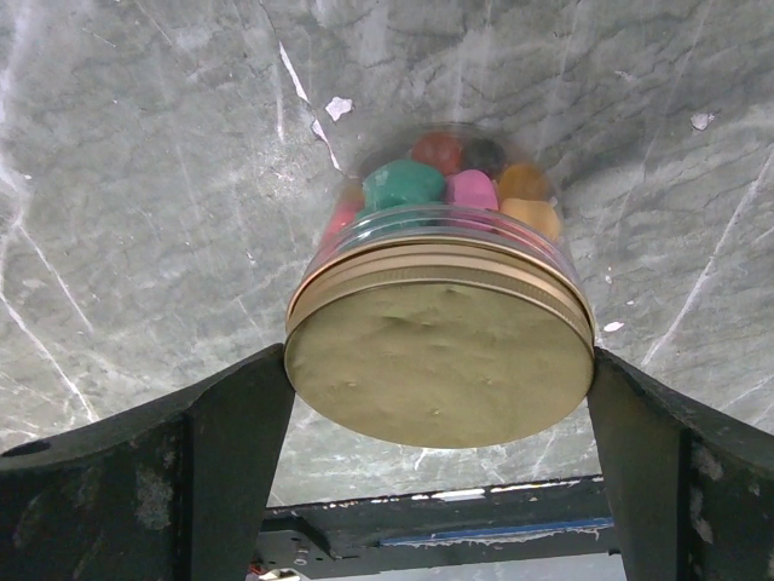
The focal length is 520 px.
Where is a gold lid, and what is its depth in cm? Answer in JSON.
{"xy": [438, 351], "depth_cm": 13.0}
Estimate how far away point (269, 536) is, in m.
0.372
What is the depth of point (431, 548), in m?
0.395
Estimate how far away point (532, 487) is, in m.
0.330
